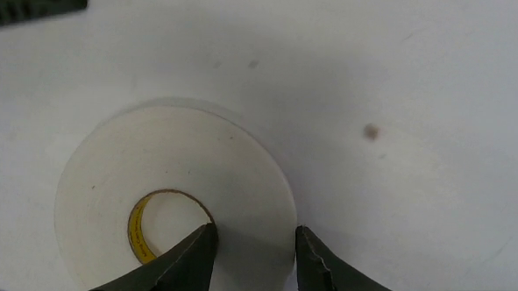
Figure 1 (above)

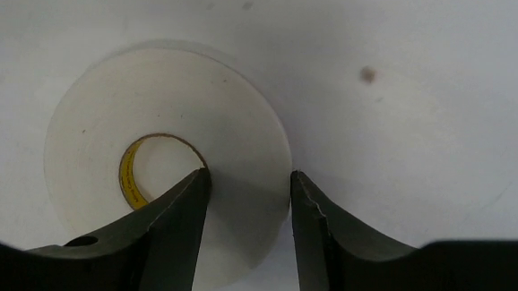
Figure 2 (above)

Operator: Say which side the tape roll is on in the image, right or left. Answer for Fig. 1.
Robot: Left
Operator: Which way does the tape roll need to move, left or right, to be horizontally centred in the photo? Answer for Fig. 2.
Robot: Right
